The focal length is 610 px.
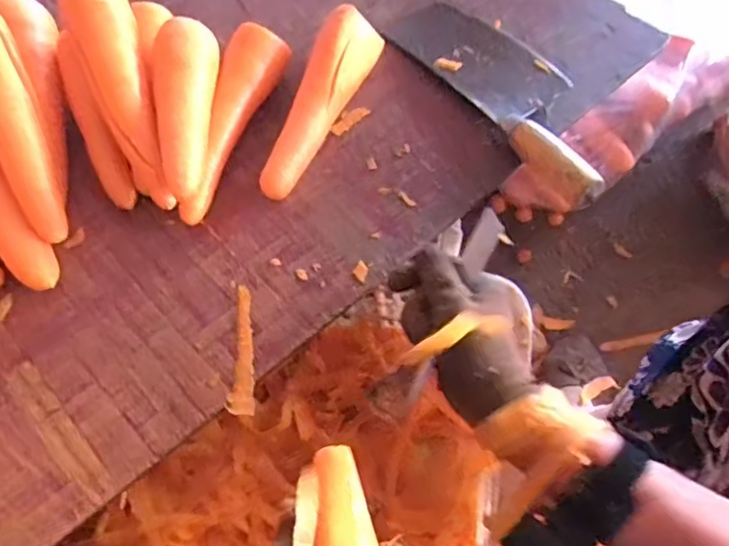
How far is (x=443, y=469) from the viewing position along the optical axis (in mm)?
600

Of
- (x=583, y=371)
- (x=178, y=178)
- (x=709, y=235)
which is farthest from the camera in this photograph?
(x=709, y=235)

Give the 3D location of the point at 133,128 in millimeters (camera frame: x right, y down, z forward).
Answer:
(-180, -112, 484)

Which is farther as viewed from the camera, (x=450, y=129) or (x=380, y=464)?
(x=380, y=464)

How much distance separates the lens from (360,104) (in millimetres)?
562

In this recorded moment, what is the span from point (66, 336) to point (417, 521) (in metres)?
0.36

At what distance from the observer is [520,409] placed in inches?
14.91

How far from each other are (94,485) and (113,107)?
0.28 metres

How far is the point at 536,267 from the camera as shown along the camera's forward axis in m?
0.86

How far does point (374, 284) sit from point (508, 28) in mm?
301

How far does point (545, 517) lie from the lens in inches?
14.94

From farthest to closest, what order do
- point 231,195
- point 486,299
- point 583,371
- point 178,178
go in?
point 583,371 → point 231,195 → point 178,178 → point 486,299

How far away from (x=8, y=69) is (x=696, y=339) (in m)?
0.59

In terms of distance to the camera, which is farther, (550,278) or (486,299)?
(550,278)

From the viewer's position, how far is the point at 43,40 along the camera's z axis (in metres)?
0.56

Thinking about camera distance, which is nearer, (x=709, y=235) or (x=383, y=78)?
(x=383, y=78)

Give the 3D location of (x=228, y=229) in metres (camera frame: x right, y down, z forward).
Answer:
(-0.113, -0.035, 0.507)

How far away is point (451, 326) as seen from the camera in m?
0.38

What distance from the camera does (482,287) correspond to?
42.4 cm

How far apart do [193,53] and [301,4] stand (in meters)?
0.17

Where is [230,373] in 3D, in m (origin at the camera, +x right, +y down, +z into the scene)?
(-0.099, 0.075, 0.448)

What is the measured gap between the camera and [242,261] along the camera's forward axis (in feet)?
1.62

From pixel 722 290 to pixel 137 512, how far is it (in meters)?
0.77
